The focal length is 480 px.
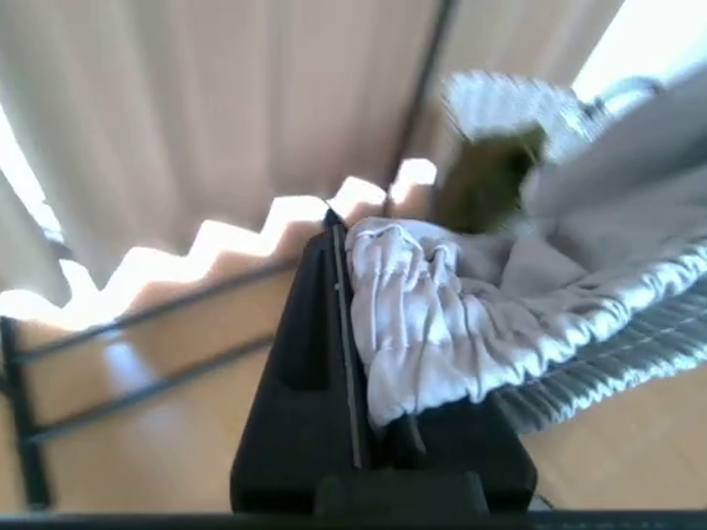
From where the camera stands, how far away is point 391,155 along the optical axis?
1.171m

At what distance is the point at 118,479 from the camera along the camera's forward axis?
799 mm

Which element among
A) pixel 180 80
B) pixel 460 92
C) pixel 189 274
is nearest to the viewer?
pixel 180 80

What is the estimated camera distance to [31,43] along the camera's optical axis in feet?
1.895

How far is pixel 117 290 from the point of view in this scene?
0.985 metres

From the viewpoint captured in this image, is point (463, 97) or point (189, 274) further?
point (189, 274)

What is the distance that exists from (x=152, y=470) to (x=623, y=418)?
95.1cm

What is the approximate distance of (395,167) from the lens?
121.8 centimetres

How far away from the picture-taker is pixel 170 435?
33.68 inches

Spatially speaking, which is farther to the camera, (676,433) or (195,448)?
(676,433)

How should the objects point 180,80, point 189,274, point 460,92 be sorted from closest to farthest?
point 180,80, point 460,92, point 189,274

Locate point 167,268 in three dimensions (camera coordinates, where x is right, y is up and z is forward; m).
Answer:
(-0.413, -0.008, 1.032)

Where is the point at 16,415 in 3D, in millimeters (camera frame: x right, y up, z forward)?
(-595, -268, 799)

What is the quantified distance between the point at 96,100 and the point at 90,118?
0.033m

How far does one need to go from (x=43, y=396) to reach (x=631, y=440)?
116.8cm

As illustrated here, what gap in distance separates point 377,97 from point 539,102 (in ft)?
1.010

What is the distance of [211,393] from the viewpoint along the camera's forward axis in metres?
0.909

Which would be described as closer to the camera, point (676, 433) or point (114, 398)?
point (114, 398)

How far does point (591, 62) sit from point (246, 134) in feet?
3.181

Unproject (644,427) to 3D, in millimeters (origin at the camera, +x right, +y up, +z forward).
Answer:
(608, -342, 1049)

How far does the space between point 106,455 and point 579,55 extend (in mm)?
1399

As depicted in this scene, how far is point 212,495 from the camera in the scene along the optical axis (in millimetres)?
815

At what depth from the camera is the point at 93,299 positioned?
3.162ft
